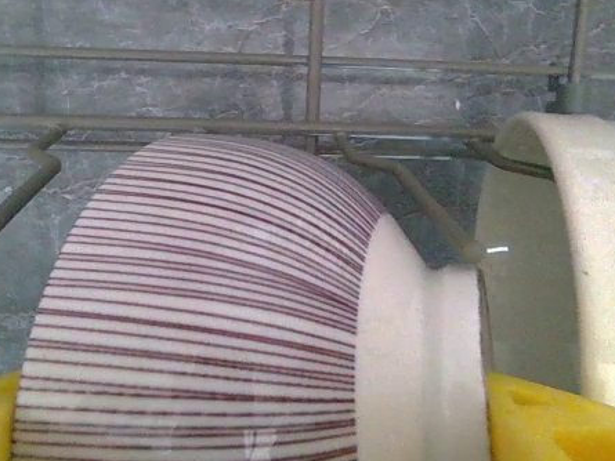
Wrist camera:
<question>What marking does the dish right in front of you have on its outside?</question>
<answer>Thin dark purplish-brown lines on white</answer>
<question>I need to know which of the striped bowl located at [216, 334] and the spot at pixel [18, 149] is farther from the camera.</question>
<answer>The spot at pixel [18, 149]</answer>
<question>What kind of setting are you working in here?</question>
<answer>You're at a metal wire rack holding dishes, in front of a grey, veined wall.</answer>
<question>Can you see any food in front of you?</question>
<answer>No, there's no food in view.</answer>
